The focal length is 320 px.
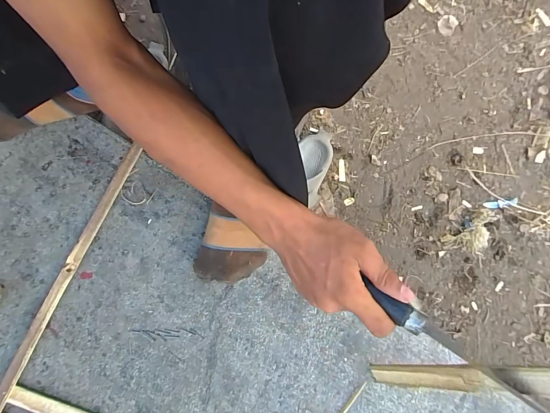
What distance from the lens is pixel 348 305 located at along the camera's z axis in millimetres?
291

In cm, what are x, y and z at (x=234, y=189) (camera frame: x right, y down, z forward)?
(-3.9, -1.6, 29.9)

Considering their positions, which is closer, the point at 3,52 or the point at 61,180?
the point at 3,52

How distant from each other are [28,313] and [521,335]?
0.984m

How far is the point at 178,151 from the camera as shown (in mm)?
283

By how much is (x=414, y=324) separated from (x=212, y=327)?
28.4 centimetres

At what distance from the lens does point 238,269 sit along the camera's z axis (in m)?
0.458

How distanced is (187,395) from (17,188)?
409 mm

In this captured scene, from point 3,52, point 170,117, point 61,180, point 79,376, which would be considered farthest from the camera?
point 61,180

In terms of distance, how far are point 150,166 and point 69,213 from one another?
0.142 m

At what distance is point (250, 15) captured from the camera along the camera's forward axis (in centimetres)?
12.7

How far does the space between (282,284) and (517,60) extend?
94.6 cm

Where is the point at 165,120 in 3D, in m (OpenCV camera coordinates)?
(-0.097, -0.076, 0.277)

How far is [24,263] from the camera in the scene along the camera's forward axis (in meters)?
0.453

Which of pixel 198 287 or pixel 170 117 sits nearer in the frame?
pixel 170 117

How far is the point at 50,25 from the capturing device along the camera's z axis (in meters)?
0.225

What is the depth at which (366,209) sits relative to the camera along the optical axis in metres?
0.823

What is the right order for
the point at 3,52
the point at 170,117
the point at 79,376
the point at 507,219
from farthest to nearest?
the point at 507,219, the point at 79,376, the point at 3,52, the point at 170,117

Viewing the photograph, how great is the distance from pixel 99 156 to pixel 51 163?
0.076m

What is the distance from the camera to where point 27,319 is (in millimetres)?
435

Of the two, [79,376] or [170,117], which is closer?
[170,117]

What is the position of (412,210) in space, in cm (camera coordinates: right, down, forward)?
(33.7, 1.1, 83.7)

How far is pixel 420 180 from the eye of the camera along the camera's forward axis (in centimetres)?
86.2
